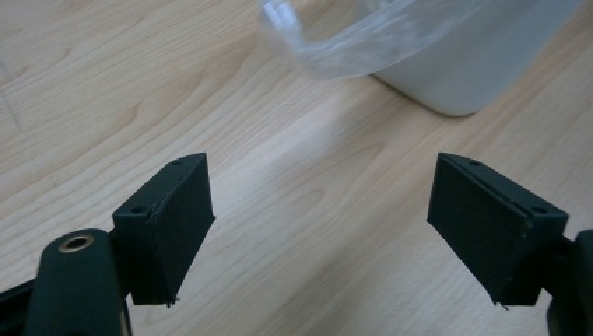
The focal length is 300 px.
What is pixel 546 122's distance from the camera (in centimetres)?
19.0

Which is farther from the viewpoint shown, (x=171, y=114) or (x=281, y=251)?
(x=171, y=114)

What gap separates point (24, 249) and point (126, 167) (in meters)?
0.062

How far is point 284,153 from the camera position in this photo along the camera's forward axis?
7.16 inches

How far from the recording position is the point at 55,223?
16.1 centimetres

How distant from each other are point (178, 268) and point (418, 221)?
12.3 centimetres

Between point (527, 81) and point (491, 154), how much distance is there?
0.075m

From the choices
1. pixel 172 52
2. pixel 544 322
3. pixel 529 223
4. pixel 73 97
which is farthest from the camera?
pixel 172 52

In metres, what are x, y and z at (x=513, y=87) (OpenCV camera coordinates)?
(0.149, -0.055, 0.207)

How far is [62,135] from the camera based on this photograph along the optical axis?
0.638ft

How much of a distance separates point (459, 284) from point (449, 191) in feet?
0.245

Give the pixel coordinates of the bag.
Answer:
(336, 42)

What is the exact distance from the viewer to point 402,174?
17.3cm

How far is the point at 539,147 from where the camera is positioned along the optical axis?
0.180 m

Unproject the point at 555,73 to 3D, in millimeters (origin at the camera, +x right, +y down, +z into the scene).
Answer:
(183, -67, 213)

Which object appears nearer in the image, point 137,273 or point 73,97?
point 137,273

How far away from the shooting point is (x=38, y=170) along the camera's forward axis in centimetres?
17.9

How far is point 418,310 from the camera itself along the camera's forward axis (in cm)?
13.7

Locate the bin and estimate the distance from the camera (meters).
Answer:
(481, 63), 0.153 meters
